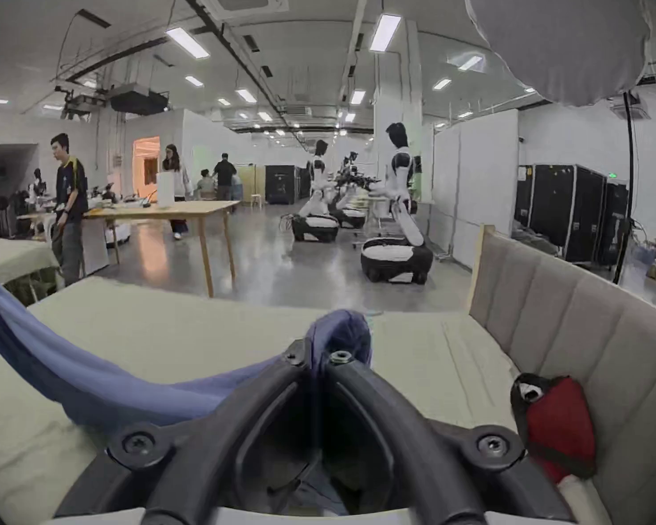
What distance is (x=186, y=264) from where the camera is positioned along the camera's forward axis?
108.69 inches

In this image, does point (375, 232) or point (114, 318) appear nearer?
point (114, 318)

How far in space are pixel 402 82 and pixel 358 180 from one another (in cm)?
446.7

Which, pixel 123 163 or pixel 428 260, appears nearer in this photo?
pixel 428 260

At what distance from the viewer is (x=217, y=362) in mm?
648

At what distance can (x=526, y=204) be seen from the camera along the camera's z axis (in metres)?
3.22

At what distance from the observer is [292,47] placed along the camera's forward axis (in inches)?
210.02

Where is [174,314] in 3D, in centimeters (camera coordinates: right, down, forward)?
(-59.1, 21.8, 85.5)

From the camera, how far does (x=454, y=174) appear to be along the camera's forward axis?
9.405 feet

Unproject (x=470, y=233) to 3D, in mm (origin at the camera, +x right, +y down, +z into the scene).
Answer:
(1654, -300, 2620)

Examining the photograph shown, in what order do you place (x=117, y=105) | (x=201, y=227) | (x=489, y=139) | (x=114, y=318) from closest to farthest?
(x=114, y=318) → (x=201, y=227) → (x=489, y=139) → (x=117, y=105)

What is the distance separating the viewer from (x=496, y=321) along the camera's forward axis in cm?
73.9

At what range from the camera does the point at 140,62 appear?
4.38m

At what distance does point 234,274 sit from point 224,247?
1.28m

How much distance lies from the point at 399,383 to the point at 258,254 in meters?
2.87

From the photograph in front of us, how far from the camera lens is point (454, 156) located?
9.174 feet

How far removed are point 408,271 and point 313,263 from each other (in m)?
1.14

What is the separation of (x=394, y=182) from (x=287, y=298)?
1409 mm

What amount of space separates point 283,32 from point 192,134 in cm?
385.5

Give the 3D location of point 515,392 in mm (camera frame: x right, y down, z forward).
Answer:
(472, 341, 473)

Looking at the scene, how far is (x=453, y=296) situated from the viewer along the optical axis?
2.14 m

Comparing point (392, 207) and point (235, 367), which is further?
point (392, 207)

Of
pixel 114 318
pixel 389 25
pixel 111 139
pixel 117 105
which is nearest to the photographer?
pixel 114 318
